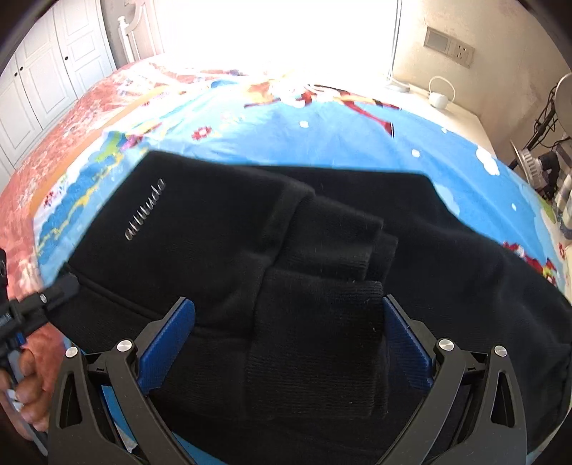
Which is closest to the camera between the spot at pixel (307, 179) and the spot at pixel (453, 120)?
Answer:
In the comparison between the spot at pixel (307, 179) and the spot at pixel (453, 120), the closer to the camera is the spot at pixel (307, 179).
How far does the spot at pixel (257, 378) lie from the point of view of this shot?
Answer:
The distance from the camera to the spot at pixel (257, 378) is 4.0 in.
How far from the camera would you say the spot at pixel (336, 300) is?
Answer:
By my estimate, the spot at pixel (336, 300) is 4.6 in from the camera.
What depth would a depth sensor at the camera report for the spot at pixel (219, 358)?
Answer:
The spot at pixel (219, 358) appears at a camera distance of 4.4 in.
camera to the spot at pixel (111, 340) distance pls
Answer:
The range from the camera to the spot at pixel (111, 340) is 4.3 in.
